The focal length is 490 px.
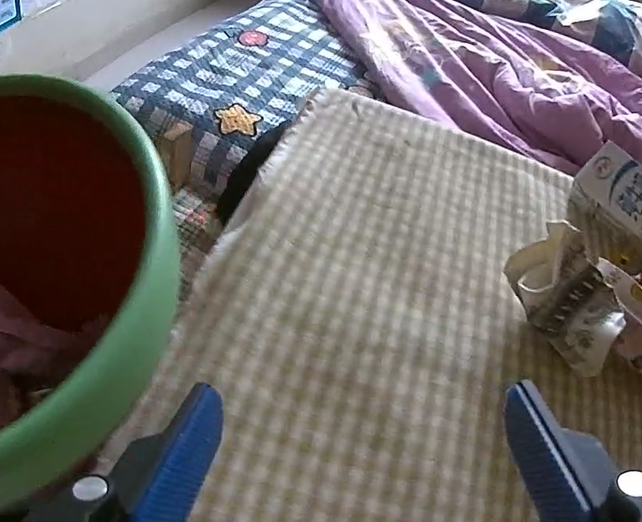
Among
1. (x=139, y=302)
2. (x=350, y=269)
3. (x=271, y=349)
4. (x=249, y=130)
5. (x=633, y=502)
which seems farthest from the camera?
(x=249, y=130)

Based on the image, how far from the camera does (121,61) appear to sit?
183.1cm

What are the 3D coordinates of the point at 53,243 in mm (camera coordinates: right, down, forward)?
(-183, -12, 295)

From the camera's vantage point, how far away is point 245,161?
0.79 meters

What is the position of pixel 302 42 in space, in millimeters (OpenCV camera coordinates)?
(-55, -553, 1146)

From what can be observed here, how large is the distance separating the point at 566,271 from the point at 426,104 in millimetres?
855

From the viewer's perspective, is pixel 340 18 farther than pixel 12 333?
Yes

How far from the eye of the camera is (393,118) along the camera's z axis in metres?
0.38

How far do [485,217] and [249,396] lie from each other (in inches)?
8.09

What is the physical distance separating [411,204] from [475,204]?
0.05m

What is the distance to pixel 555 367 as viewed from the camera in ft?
0.83

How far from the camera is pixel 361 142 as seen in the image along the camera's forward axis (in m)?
0.35

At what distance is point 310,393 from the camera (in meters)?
0.22

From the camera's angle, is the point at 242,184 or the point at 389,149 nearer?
the point at 389,149

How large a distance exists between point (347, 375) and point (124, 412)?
0.353 ft

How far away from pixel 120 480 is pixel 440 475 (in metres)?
0.17

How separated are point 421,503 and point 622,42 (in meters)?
1.77

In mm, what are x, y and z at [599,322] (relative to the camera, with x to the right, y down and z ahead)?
(149, 33, 228)

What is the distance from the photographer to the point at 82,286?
30.6 cm

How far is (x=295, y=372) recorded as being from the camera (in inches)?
8.81

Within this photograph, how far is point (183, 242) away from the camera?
2.476 feet

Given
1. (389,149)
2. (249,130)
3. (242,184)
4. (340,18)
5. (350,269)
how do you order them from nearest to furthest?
(350,269) < (389,149) < (242,184) < (249,130) < (340,18)
